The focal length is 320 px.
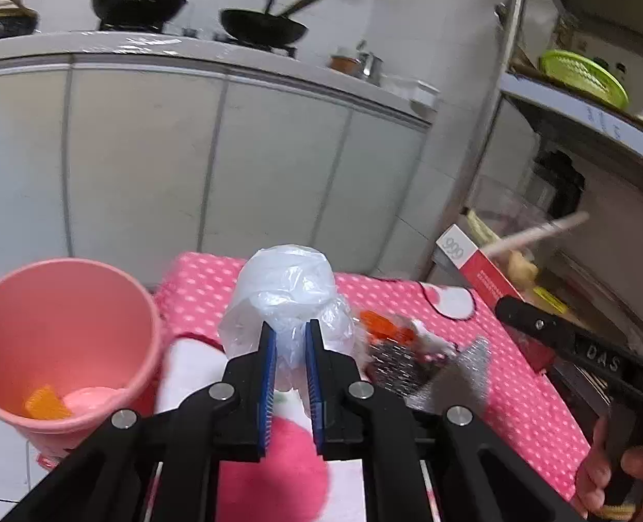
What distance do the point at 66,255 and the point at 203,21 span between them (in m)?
1.016

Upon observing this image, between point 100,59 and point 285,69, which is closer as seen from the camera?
point 100,59

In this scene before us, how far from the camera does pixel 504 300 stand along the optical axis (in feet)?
0.627

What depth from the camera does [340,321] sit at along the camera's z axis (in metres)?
0.142

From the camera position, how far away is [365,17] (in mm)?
1239

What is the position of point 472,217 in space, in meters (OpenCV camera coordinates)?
(0.317, -0.087, 0.608)

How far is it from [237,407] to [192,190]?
821mm

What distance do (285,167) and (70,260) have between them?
698 mm

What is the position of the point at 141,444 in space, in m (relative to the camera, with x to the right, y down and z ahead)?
(-0.043, 0.046, 0.059)

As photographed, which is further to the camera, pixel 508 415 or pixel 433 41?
pixel 433 41

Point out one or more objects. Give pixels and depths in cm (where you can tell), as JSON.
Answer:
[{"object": "pink bin", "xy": [57, 345], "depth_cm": 30.4}, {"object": "crumpled clear plastic bag", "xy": [289, 293]}, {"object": "tabletop", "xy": [516, 365], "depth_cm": 39.5}, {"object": "orange-and-white wrapper", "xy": [392, 329], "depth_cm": 30.9}, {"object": "silvery foil wrapper", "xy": [452, 389], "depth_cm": 27.6}, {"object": "orange scrap", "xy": [45, 403], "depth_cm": 26.9}]

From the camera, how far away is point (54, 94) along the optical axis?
0.455 metres

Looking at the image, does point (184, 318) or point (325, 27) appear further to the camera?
point (325, 27)

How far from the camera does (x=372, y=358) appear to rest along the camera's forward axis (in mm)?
289

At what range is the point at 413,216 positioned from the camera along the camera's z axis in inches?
47.71

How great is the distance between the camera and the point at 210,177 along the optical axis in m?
0.802

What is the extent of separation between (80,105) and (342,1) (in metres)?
1.266

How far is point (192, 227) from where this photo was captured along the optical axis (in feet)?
2.812
